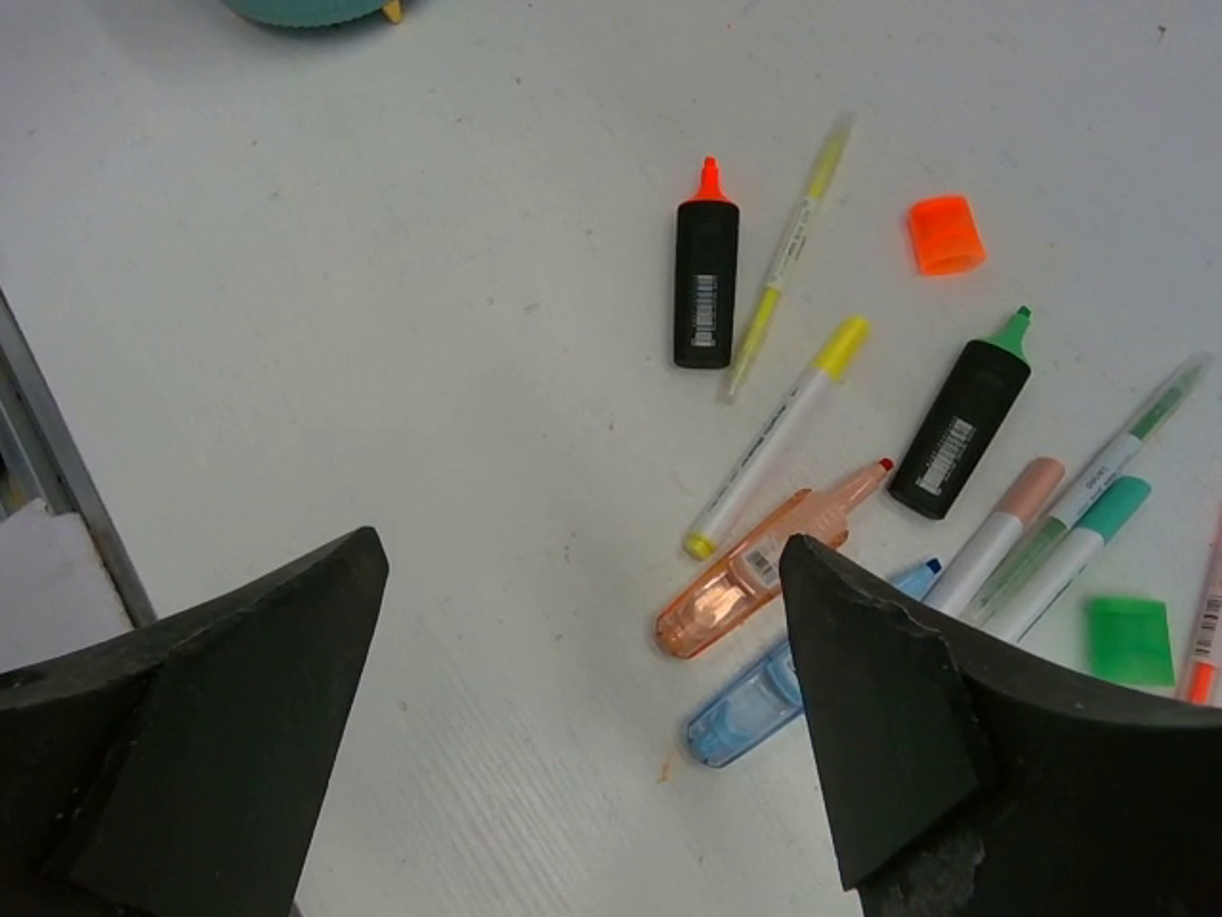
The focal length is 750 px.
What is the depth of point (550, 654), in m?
0.294
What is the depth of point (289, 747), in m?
0.109
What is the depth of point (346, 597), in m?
0.133
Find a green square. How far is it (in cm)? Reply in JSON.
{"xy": [1131, 639], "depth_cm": 27.1}
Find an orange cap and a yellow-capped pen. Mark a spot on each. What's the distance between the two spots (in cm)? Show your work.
Orange cap: at (948, 247), depth ≈ 31.8 cm
Yellow-capped pen: at (833, 148), depth ≈ 34.7 cm
Difference across the image ≈ 6.8 cm
Depth difference = 34.7 − 31.8 = 2.9 cm
Straight-line distance = √(difference across the image² + depth difference²) = √(6.8² + 2.9²) = 7.4 cm
